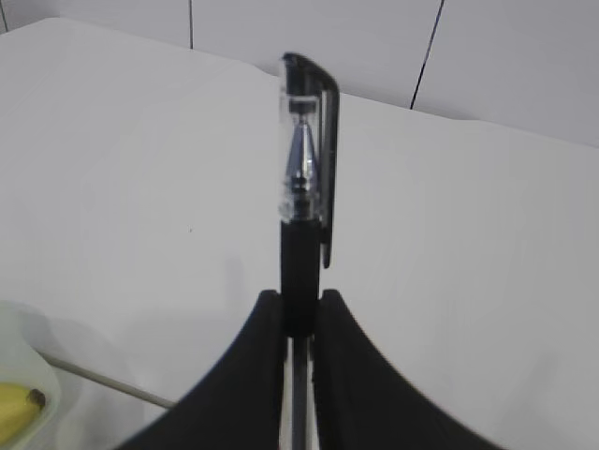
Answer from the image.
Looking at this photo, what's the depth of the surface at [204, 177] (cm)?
52.9 cm

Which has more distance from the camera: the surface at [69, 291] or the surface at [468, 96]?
the surface at [468, 96]

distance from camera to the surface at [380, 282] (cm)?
42.9 cm

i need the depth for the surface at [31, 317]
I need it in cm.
36.0 cm

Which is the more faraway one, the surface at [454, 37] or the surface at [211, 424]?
the surface at [454, 37]

